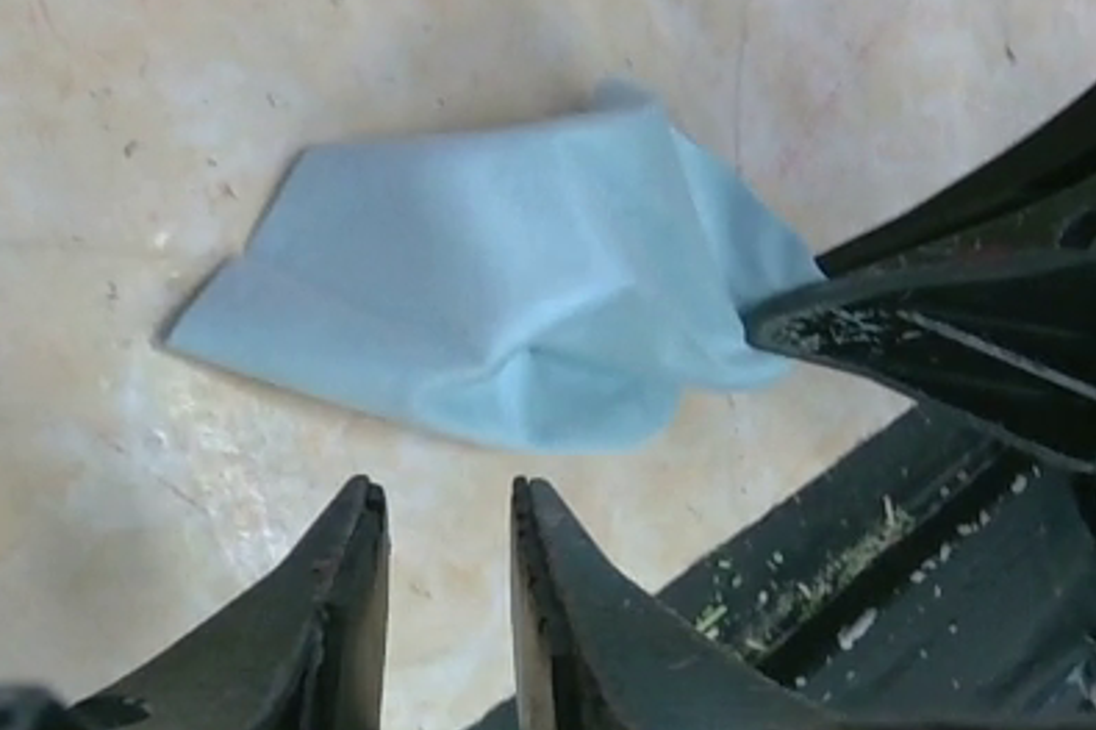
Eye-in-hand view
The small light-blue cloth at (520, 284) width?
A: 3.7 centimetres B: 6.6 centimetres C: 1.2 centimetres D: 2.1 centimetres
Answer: B: 6.6 centimetres
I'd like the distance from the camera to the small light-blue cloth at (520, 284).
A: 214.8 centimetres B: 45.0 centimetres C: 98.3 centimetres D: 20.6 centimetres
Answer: D: 20.6 centimetres
